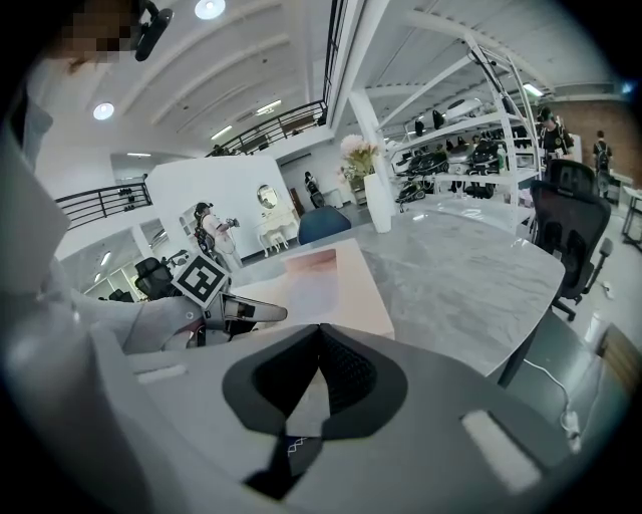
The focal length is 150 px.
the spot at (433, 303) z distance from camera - 0.2 meters
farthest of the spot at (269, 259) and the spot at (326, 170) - The spot at (326, 170)
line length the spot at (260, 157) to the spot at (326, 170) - 2.6 meters
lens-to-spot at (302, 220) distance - 1.2 meters
